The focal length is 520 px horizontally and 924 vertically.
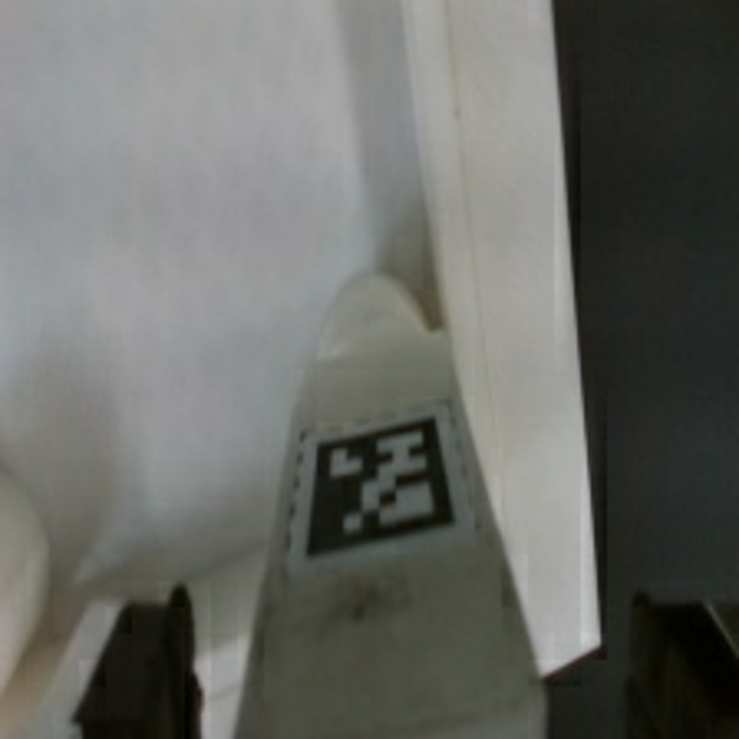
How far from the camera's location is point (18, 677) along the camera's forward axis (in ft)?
0.47

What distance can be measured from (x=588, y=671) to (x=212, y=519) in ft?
0.39

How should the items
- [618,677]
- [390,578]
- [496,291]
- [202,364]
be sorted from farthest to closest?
[618,677] → [202,364] → [496,291] → [390,578]

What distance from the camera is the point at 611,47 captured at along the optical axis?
135mm

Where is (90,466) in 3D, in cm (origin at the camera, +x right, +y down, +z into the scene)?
(-8.0, 1.6, 14.7)

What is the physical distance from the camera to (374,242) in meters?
0.14

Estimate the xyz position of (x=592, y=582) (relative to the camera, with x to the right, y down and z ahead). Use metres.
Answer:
(0.054, 0.030, 0.129)

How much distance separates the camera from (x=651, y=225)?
14.3 centimetres

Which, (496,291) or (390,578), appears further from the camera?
(496,291)

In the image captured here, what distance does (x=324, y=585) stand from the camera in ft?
0.23

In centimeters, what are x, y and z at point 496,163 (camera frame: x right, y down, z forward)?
(2.6, -2.4, 11.1)

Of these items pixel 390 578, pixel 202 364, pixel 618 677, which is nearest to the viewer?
pixel 390 578

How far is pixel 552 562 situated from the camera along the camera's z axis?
0.419 feet

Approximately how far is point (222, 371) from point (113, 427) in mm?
32

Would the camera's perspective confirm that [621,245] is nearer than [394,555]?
No

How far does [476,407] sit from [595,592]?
42mm

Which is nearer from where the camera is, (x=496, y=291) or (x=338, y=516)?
(x=338, y=516)

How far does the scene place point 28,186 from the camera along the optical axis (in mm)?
134

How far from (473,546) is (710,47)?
115mm

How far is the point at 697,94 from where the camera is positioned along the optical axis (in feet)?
0.45

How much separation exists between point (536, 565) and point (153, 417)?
4.10 inches

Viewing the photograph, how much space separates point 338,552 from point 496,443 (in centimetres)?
6.0

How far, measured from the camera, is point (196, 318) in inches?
5.54
